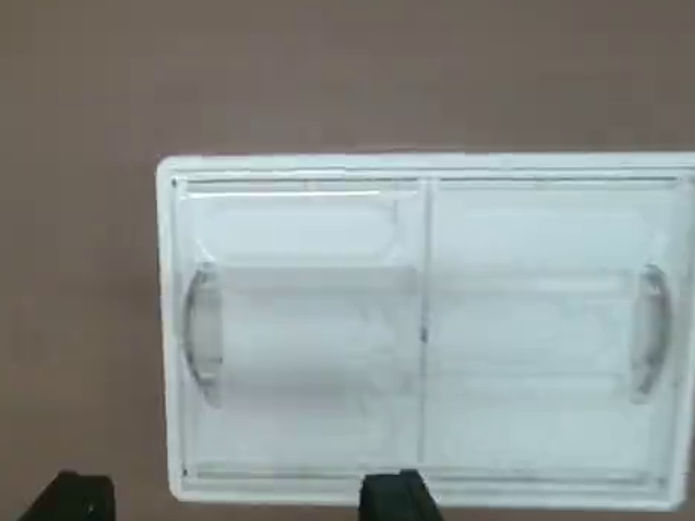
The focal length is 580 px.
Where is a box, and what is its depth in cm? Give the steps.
Location: (434, 330)
Endpoints: (439, 154), (439, 502)
Size in pixels = 502 − 154 = 348 px
Real size ≈ 28.1 cm
Distance from the camera = focal length × real size ÷ size in pixels = 580 × 28.1 ÷ 348 = 46.8 cm
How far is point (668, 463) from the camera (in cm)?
46.0
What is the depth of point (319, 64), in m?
0.443
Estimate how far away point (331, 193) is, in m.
0.445
